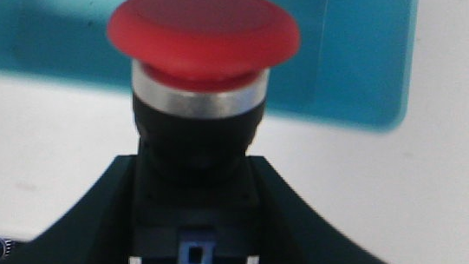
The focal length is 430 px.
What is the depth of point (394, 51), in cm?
22.4
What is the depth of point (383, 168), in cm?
32.0
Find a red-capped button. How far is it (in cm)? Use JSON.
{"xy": [205, 35], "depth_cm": 7.9}
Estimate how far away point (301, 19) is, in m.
0.312
